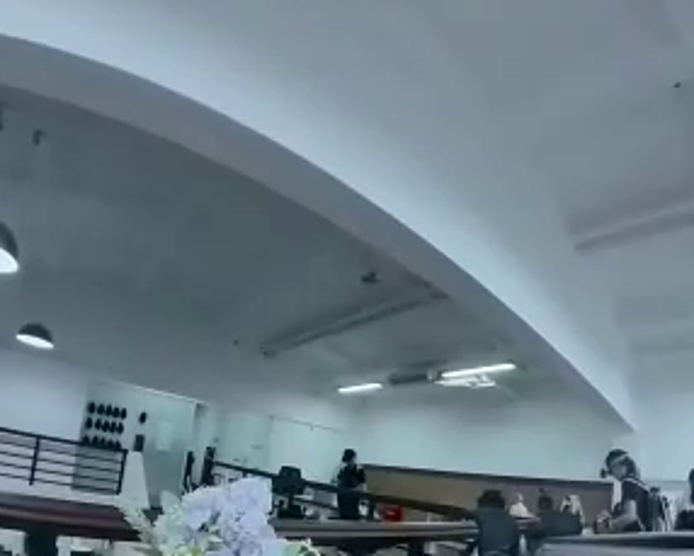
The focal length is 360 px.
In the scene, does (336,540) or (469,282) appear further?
(469,282)

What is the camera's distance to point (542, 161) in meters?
2.818

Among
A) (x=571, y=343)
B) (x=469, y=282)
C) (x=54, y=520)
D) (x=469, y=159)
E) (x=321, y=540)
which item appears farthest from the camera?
(x=571, y=343)

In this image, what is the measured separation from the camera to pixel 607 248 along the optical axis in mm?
3118

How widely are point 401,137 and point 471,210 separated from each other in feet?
1.792

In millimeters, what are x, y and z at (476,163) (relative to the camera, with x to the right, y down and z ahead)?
(767, -701, 2254)

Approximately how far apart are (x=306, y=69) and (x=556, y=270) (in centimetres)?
226.6

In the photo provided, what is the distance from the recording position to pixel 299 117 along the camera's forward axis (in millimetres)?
1336

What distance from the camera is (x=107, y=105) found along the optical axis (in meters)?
1.028

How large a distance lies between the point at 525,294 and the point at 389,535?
164.8 centimetres

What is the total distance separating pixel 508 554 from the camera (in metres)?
1.120

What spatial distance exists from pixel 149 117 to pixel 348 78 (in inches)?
35.31

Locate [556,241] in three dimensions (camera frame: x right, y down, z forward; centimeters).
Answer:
(168.5, -36.7, 292.1)

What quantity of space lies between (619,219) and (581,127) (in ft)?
3.175

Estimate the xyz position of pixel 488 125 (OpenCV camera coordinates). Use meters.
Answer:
(0.965, -1.082, 2.566)

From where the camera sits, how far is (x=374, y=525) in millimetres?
1036

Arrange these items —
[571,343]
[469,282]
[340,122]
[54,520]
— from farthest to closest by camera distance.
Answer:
[571,343] → [469,282] → [340,122] → [54,520]

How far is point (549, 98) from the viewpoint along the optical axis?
2397 millimetres

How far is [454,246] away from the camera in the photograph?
1738 millimetres

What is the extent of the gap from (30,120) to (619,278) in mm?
5282

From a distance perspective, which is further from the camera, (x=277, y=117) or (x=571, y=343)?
(x=571, y=343)

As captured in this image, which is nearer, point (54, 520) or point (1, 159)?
point (54, 520)

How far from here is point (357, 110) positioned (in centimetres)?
160.1
